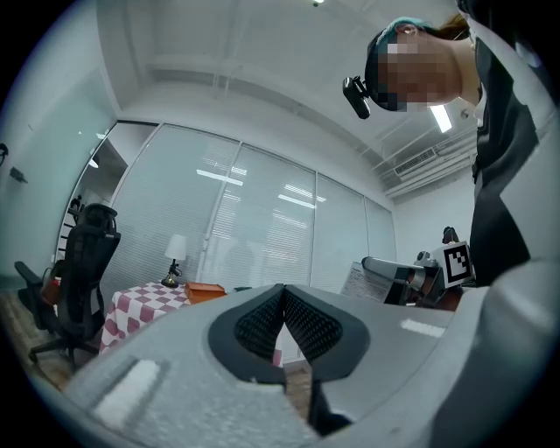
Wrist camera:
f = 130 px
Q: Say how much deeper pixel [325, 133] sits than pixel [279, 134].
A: 0.48 m
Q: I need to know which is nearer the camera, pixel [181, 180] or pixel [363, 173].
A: pixel [181, 180]
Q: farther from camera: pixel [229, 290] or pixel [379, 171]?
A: pixel [379, 171]
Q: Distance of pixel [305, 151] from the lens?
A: 1.82 m
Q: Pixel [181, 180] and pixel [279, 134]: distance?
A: 1.43 m
